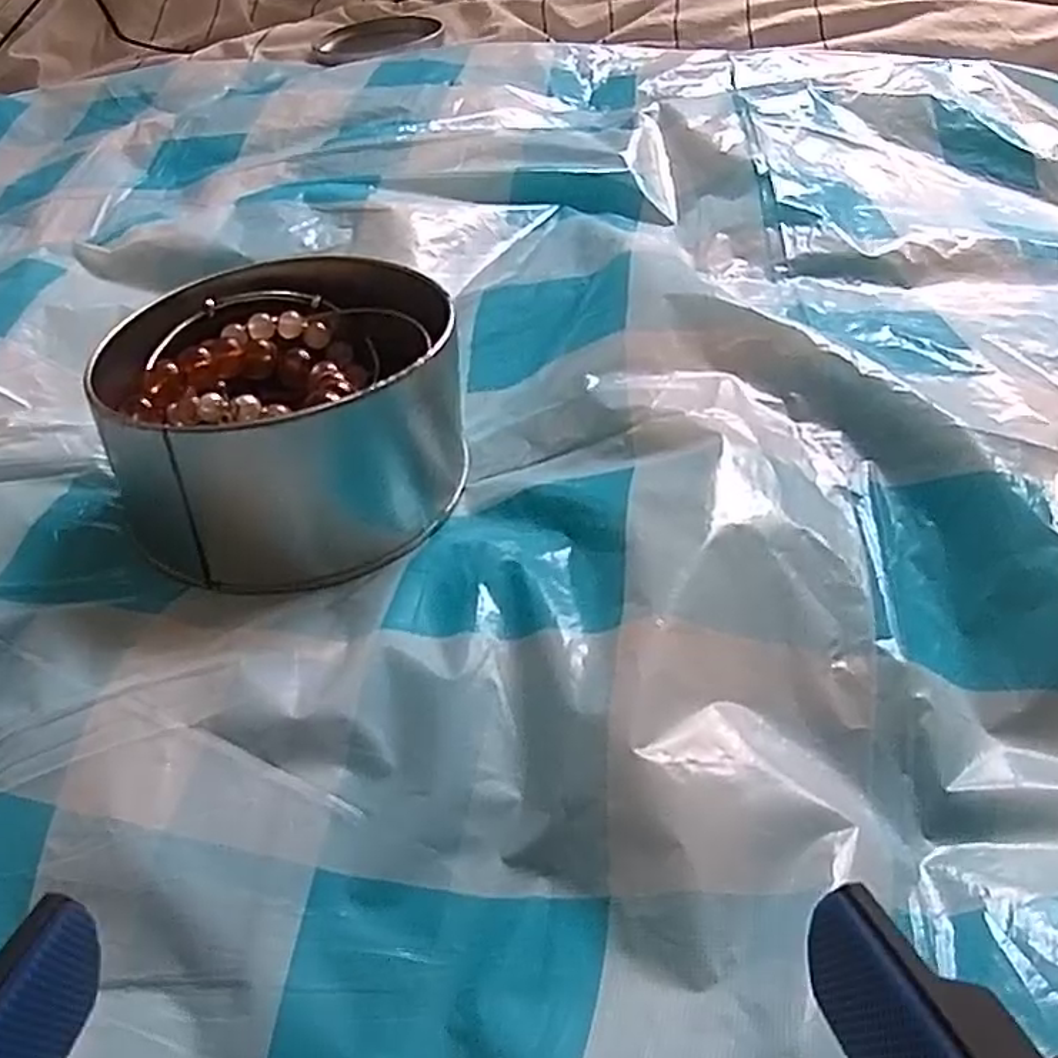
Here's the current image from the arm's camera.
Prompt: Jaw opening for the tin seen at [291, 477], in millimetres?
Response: 91 mm.

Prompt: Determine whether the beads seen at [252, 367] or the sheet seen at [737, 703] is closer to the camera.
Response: The sheet.

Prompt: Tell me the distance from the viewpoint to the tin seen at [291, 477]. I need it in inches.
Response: 7.7 in.

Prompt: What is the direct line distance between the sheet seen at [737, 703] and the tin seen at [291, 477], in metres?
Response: 0.110 m.

